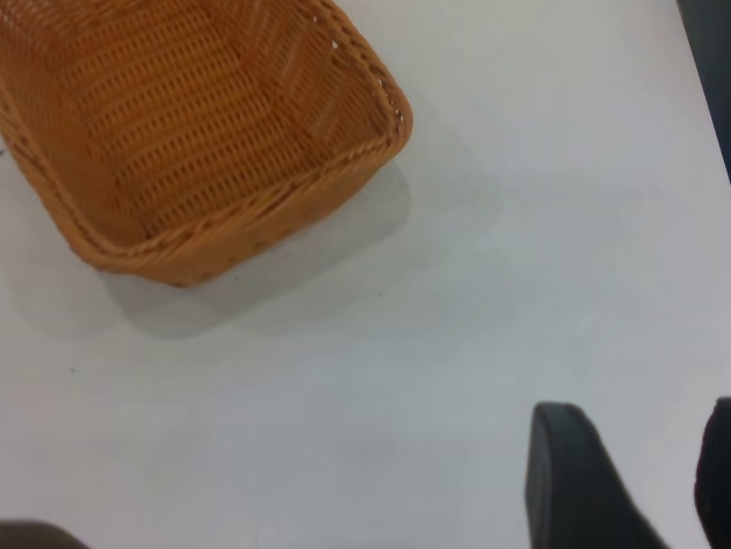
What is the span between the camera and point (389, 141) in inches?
15.36

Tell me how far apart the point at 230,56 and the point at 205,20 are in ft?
0.121

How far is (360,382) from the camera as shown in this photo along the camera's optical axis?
41.6 cm

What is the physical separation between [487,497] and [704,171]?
0.274 m

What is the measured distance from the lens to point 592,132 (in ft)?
1.641

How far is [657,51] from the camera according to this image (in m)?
0.533

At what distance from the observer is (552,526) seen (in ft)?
0.292

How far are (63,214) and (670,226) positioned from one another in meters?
0.371

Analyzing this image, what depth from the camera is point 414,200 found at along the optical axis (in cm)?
47.1

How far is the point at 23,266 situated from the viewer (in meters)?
0.437

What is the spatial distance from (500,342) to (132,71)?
0.311 meters

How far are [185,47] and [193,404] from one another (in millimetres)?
258

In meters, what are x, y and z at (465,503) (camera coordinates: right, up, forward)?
(0.055, -0.126, 0.390)

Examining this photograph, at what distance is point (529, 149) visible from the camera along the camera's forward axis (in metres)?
0.492

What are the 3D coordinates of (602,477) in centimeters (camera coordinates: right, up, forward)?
(3.3, -2.8, 9.9)

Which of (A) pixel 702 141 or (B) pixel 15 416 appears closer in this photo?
(B) pixel 15 416

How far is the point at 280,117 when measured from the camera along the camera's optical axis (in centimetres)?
48.6

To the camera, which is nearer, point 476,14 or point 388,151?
point 388,151

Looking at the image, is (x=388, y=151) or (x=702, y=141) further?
(x=702, y=141)

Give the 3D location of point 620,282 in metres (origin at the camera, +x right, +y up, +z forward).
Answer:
(0.162, -0.005, 0.453)

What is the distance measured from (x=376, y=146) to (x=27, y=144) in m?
0.182
